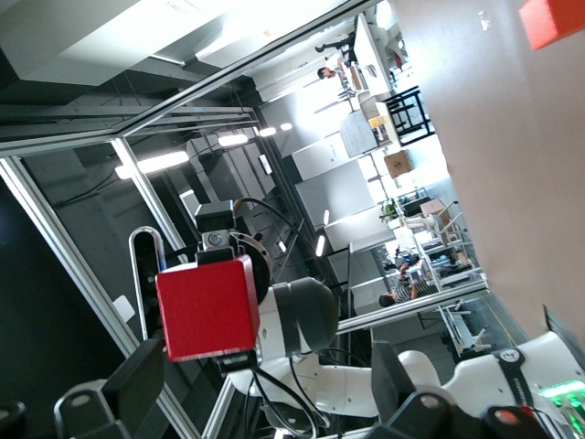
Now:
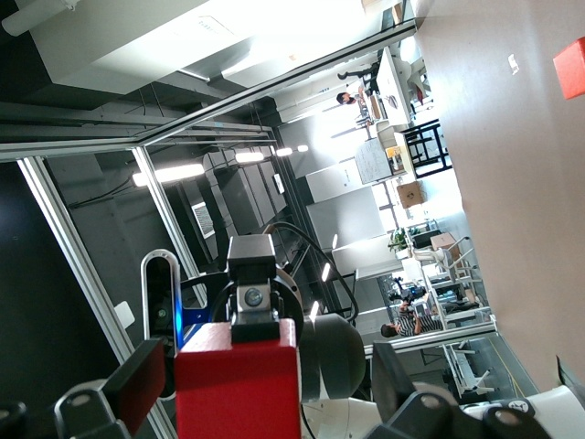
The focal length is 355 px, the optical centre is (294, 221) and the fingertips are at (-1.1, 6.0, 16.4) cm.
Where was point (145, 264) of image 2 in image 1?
[132, 244]
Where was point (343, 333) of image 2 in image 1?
[316, 293]
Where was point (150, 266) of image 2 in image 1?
[137, 244]
